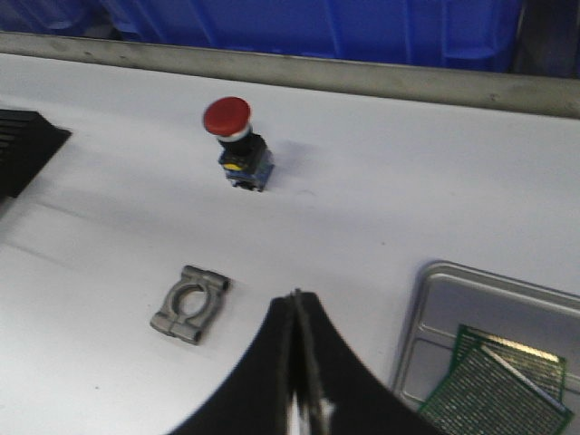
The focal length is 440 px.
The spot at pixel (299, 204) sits 14 in from the camera.
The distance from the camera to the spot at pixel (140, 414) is 11 in.
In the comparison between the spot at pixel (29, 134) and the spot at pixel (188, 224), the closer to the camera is the spot at pixel (188, 224).
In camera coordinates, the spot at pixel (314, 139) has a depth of 15 in.
